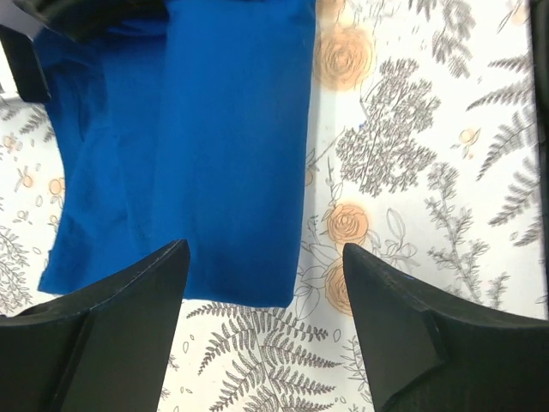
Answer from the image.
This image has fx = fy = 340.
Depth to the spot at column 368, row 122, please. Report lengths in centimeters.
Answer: The depth is 21.2 cm.
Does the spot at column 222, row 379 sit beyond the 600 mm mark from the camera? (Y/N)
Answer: N
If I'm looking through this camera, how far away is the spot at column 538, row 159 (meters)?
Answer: Somewhere near 0.199 m.
